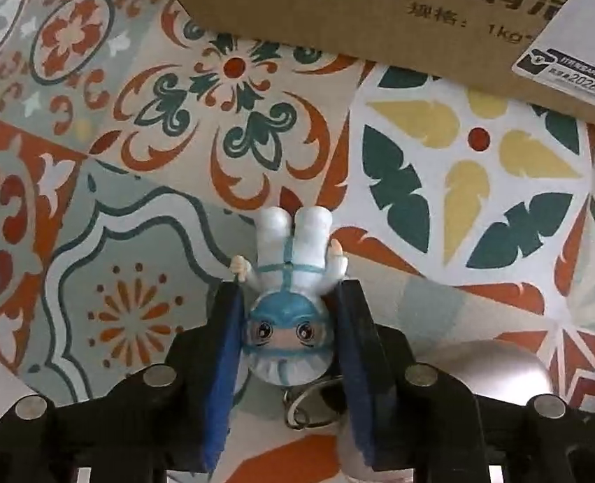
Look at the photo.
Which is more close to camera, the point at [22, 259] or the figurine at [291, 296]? figurine at [291, 296]
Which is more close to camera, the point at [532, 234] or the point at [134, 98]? point at [532, 234]
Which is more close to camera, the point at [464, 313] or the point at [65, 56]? point at [464, 313]
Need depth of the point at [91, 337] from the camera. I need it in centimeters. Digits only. 14.9
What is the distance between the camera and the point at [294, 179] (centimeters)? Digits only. 14.4
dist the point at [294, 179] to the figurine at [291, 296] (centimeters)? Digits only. 4.4
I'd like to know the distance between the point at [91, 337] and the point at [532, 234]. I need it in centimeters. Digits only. 16.3
